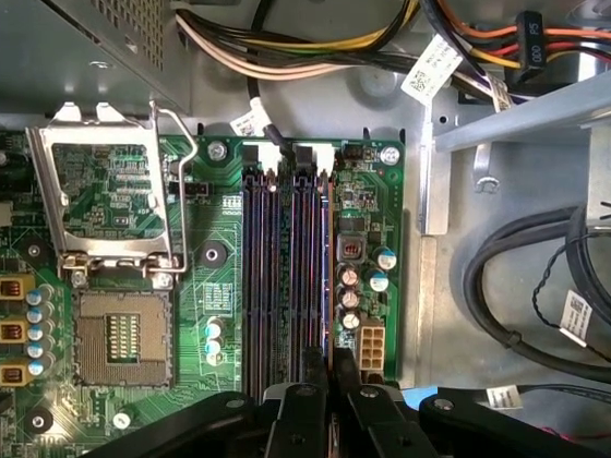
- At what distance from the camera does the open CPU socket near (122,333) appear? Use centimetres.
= 18.1
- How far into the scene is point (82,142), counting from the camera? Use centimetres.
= 15.4
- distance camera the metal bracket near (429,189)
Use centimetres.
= 18.8
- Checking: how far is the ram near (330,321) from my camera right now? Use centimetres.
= 17.3
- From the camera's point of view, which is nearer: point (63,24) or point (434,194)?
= point (63,24)
